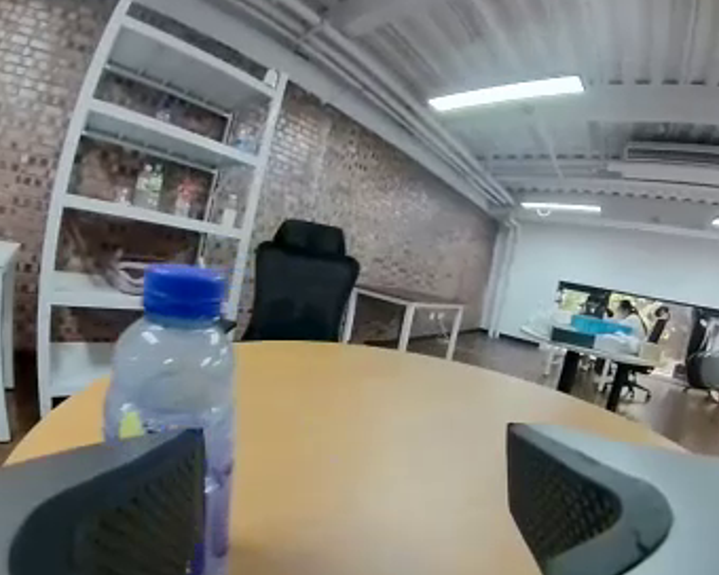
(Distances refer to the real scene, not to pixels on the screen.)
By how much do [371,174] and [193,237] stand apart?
1909 mm

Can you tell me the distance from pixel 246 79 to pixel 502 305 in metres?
5.575

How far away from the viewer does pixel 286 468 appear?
0.350 metres

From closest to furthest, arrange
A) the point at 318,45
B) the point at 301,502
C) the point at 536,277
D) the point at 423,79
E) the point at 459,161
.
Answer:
1. the point at 301,502
2. the point at 318,45
3. the point at 423,79
4. the point at 459,161
5. the point at 536,277

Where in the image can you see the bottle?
(176, 390)

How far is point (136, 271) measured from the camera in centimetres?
135.0

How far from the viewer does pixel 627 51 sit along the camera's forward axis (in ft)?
5.278

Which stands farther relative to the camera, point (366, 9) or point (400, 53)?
point (400, 53)

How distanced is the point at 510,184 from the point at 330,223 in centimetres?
361.3

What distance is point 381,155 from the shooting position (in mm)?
3251

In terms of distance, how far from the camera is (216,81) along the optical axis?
1.482m

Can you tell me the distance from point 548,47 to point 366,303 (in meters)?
2.956

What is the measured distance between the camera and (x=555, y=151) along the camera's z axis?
362.3 cm

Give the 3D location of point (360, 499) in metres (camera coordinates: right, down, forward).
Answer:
(0.001, 0.234, 0.318)

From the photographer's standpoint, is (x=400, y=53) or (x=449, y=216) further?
(x=449, y=216)

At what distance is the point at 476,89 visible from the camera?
1.937 metres

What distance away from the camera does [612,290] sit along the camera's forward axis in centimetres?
447.9

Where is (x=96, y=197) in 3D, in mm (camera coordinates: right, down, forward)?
(-1552, -510, 1528)
